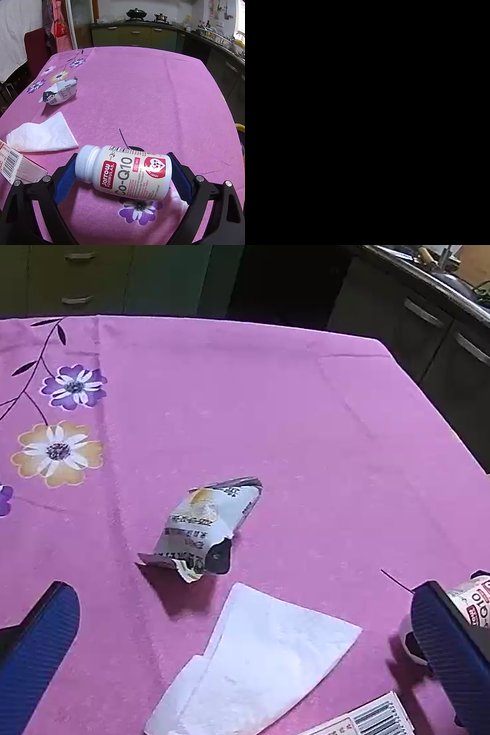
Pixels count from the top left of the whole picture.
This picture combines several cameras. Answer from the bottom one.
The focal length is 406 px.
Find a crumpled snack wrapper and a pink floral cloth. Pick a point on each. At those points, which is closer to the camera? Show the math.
Crumpled snack wrapper: at (205, 529), depth ≈ 22.2 cm
Pink floral cloth: at (221, 411), depth ≈ 36.8 cm
Comparison: 22.2 < 36.8
Closer: crumpled snack wrapper
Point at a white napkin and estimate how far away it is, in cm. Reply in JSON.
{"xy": [255, 675], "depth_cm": 19.4}
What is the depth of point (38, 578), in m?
0.21
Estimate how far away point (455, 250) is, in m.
1.21
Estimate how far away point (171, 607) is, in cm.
22.6
